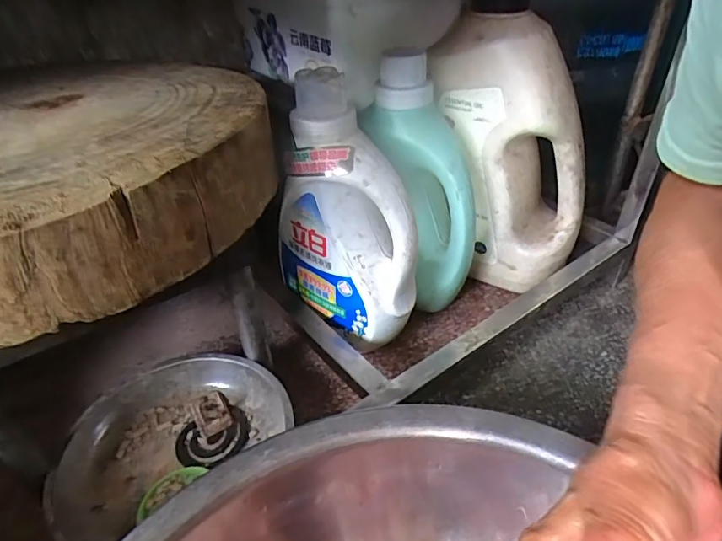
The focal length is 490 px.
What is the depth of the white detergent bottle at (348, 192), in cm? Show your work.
Edge pixels: (343, 77), (343, 337)
Actual size ≈ 25.9 cm
Apparent size = 337 - 77 = 260 px
Depth = focal length · actual size / apparent size = 490 · 25.9 / 260 = 48.8 cm
